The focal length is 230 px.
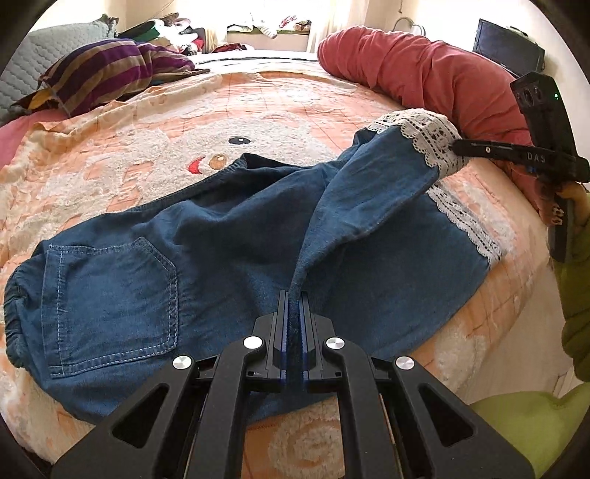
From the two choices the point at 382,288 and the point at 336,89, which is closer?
the point at 382,288

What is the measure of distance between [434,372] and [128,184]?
1.240 feet

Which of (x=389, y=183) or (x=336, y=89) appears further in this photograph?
(x=336, y=89)

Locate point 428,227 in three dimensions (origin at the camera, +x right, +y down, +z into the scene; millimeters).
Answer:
(143, -16, 209)

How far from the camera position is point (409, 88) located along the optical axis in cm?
49.7

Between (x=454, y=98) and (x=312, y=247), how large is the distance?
2.267ft

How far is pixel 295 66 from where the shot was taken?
775 mm

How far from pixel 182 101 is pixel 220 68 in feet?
1.638

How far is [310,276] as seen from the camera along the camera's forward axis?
139 mm

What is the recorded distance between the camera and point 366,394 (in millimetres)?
51

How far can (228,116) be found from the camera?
14.03 inches

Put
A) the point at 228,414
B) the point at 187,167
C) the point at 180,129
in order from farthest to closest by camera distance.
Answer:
the point at 180,129, the point at 187,167, the point at 228,414

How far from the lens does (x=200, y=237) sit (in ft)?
0.488

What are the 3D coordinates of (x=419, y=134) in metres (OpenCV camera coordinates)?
(0.122, -0.105, 0.177)

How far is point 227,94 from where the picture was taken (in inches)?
17.30

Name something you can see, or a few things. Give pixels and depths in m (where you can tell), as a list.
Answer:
- striped purple pillow (111, 70)
- rolled red quilt (424, 70): 0.428 m

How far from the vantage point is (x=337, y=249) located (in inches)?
5.92

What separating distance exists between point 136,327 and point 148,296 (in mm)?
24
